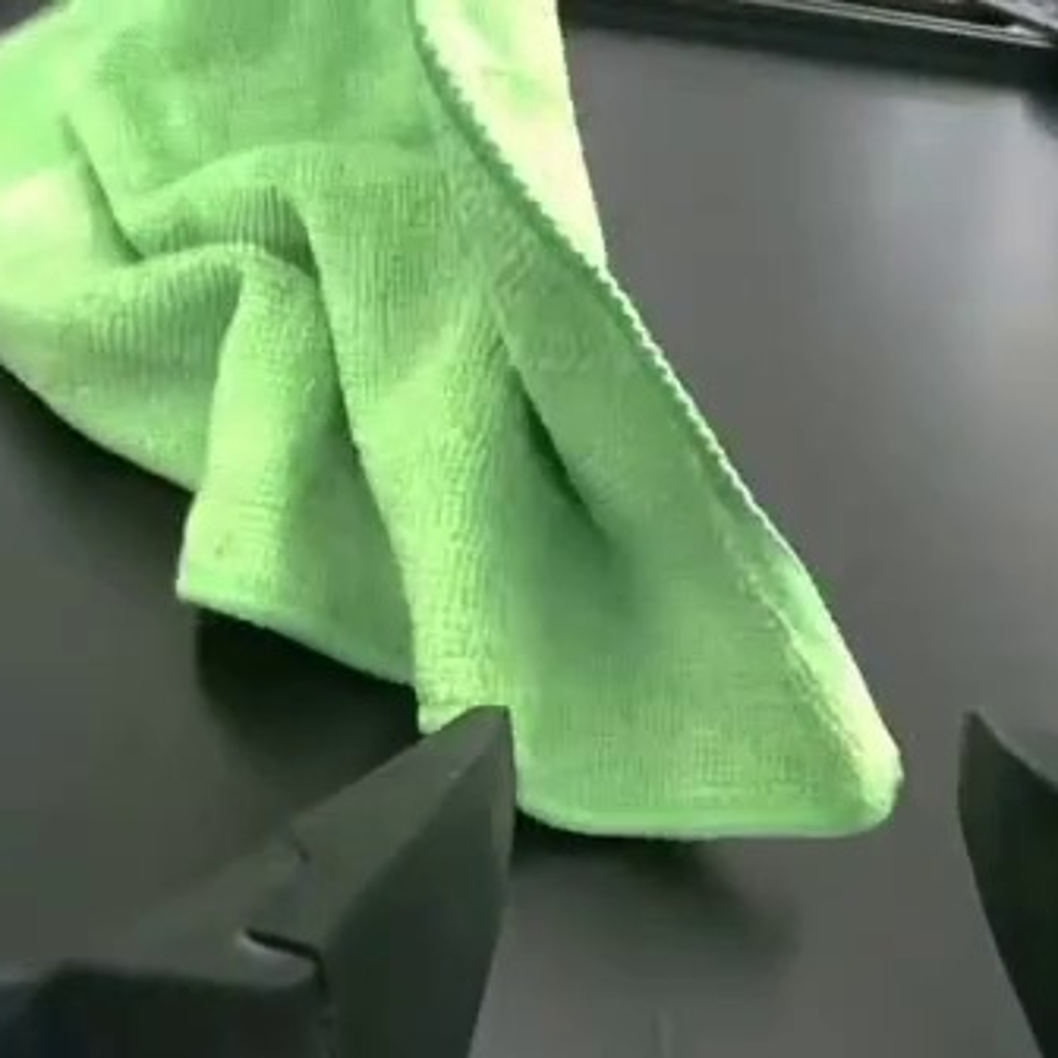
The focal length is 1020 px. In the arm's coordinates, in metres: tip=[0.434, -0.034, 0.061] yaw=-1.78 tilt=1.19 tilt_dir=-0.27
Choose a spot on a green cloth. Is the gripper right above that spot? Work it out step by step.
Green cloth: at (253, 231)
Spot straight below the gripper: (641, 1036)
Offset right in the picture ≈ -0.086 m
Offset up in the picture ≈ 0.123 m
Picture right, in the arm's axes = (cos(yaw), sin(yaw)) = (cos(-1.78), sin(-1.78)) = (-0.208, -0.978)
Picture up, in the arm's axes = (-sin(yaw), cos(yaw)) = (0.978, -0.208)
Move = offset right * picture right + offset up * picture up = -0.086 * (-0.208, -0.978) + 0.123 * (0.978, -0.208) = (0.138, 0.059) m
Goal = tip + move = (0.434, -0.034) + (0.138, 0.059) = (0.572, 0.025) m
Length of the move = sqrt(0.138^2 + 0.059^2) = 0.150 m
Lined up (within 0.02 m)? 0.150 >= 0.02, so no
